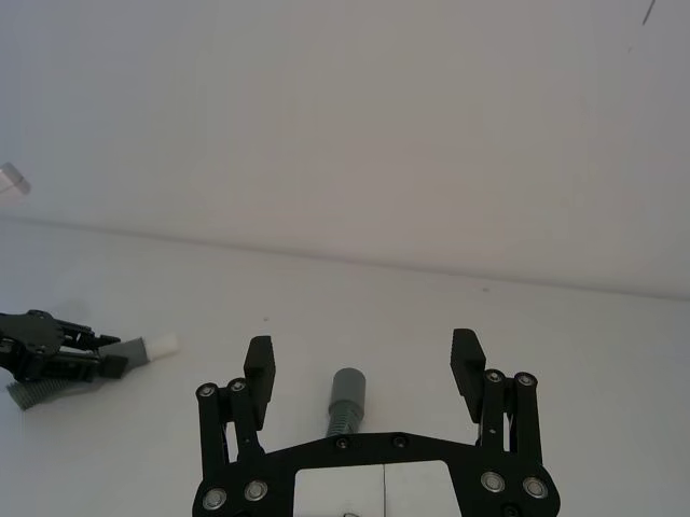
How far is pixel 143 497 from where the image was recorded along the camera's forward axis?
0.273m

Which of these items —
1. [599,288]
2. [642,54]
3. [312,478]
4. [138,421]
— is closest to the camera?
[312,478]

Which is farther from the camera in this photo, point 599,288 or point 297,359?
point 599,288

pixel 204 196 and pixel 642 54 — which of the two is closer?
pixel 642 54

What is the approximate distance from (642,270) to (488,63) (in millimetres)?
330

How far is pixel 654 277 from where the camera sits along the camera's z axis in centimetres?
54.0

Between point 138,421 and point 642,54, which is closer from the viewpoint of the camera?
point 138,421

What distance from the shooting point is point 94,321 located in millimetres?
451

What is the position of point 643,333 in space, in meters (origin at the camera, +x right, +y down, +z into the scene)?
(0.311, 0.079, 0.441)

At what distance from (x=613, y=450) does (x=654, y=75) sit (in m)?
0.382

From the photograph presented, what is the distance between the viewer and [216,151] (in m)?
0.573

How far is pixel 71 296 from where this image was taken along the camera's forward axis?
48.6cm

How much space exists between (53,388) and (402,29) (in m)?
0.485

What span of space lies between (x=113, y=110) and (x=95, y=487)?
1.564 ft

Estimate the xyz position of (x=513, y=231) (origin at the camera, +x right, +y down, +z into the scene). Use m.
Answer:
(0.217, -0.036, 0.551)

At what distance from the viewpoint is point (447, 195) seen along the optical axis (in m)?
0.544

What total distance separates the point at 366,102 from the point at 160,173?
12.28 inches

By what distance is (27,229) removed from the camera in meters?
0.616

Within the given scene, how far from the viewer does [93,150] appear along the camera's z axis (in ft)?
1.964

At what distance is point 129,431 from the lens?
32.3 cm

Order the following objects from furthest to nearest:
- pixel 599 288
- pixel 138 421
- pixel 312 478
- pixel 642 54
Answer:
pixel 599 288, pixel 642 54, pixel 138 421, pixel 312 478

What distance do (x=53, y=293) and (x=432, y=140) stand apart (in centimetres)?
48.5

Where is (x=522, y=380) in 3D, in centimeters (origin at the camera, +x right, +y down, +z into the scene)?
(6.0, 4.2, 14.4)
